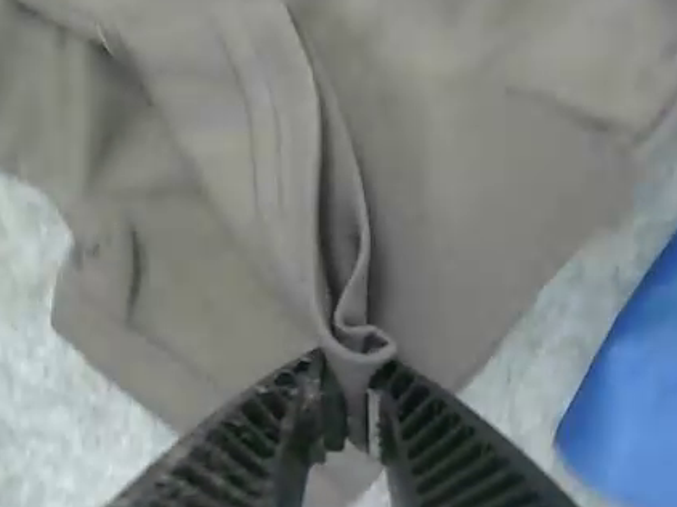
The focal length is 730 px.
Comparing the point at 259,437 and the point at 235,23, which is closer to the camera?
the point at 259,437

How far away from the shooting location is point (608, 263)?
22.0cm

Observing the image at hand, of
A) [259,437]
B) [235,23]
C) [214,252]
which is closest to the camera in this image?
[259,437]

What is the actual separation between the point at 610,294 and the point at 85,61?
0.166 metres

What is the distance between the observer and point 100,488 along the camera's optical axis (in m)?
0.245

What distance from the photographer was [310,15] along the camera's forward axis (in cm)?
19.7

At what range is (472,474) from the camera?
3.84 inches

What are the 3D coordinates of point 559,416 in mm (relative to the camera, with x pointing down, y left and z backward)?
(54, -73, -234)

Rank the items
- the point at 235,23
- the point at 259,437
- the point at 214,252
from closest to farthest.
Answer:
the point at 259,437 < the point at 235,23 < the point at 214,252

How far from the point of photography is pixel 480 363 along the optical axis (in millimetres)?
220

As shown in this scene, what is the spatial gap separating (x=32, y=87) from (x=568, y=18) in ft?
0.480

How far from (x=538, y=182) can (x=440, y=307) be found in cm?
4.6

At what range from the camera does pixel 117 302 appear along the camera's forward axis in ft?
0.721

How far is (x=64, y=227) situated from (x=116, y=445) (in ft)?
0.240

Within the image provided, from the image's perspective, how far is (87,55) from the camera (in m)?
0.204

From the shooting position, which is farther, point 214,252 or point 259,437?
point 214,252

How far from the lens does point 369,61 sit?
0.657 feet

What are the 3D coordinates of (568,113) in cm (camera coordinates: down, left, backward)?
(-3.9, -6.3, -19.8)

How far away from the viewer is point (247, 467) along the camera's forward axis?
101 millimetres

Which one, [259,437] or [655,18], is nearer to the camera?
[259,437]

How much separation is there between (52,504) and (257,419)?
16.7cm

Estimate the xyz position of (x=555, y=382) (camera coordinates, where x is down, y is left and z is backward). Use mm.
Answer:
(42, -70, -231)
